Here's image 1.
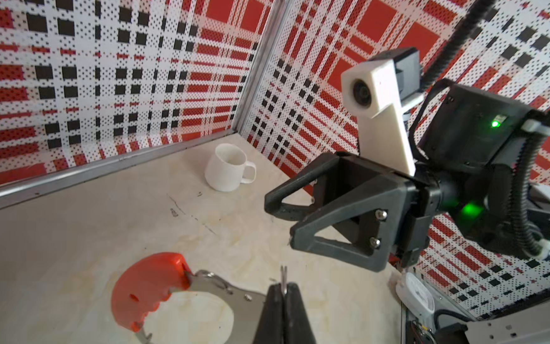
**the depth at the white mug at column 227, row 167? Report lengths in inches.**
20.0 inches.

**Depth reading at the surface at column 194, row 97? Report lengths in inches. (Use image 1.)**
24.0 inches.

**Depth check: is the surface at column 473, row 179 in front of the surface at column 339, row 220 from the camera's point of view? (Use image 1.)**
No.

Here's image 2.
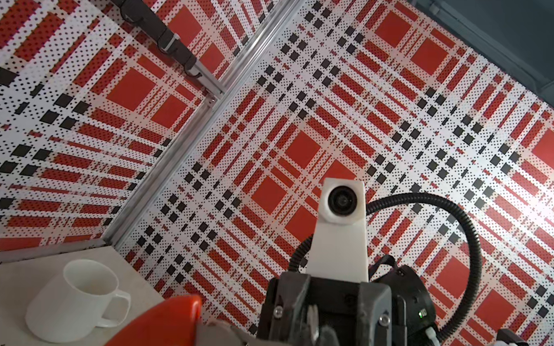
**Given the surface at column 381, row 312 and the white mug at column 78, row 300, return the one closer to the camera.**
The surface at column 381, row 312.

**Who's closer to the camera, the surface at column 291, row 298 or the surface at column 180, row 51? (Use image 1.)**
The surface at column 291, row 298.

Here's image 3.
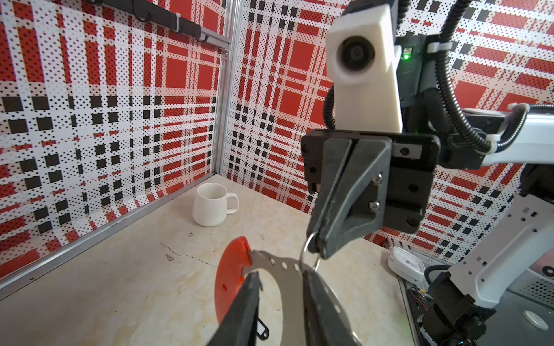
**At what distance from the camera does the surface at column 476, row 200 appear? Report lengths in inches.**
23.4 inches.

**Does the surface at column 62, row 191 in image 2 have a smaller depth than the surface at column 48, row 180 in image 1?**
No.

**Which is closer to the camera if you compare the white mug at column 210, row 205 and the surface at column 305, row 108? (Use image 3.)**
The white mug at column 210, row 205.

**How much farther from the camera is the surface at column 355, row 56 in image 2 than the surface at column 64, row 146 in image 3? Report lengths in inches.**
13.4 inches.

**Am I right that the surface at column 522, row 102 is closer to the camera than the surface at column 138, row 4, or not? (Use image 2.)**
No.

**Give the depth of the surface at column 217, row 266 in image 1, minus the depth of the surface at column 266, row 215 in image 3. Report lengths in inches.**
-9.4 inches.

